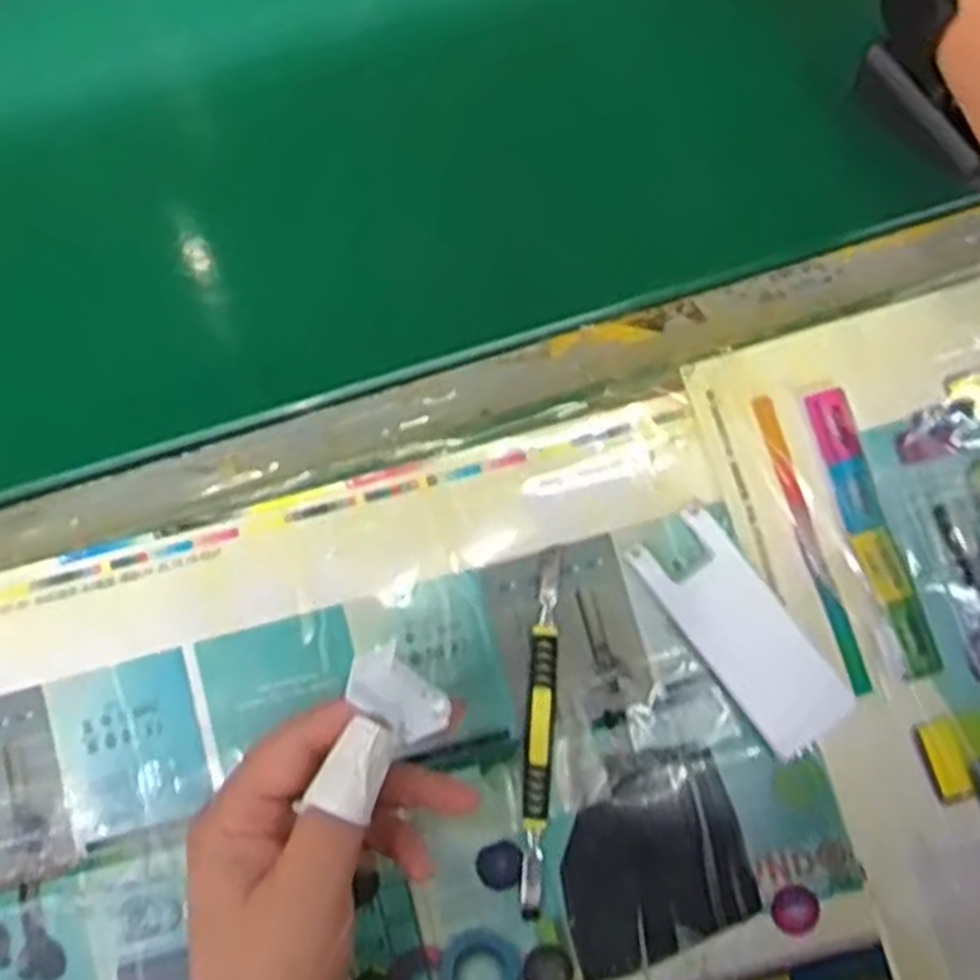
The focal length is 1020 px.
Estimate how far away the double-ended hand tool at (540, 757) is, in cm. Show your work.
Opposite edges: (552, 549), (526, 919)
Actual size across the line of sight ≈ 15.0 cm
Apparent size = √((552 − 526)² + (919 − 549)²) = 371 px
Distance = focal length × actual size ÷ apparent size = 1020 × 15.0 ÷ 371 = 41.2 cm
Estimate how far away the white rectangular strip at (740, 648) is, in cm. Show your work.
Opposite edges: (680, 515), (841, 723)
Actual size across the line of sight ≈ 10.7 cm
Apparent size = √((841 − 680)² + (723 − 515)²) = 263 px
Distance = focal length × actual size ÷ apparent size = 1020 × 10.7 ÷ 263 = 41.5 cm
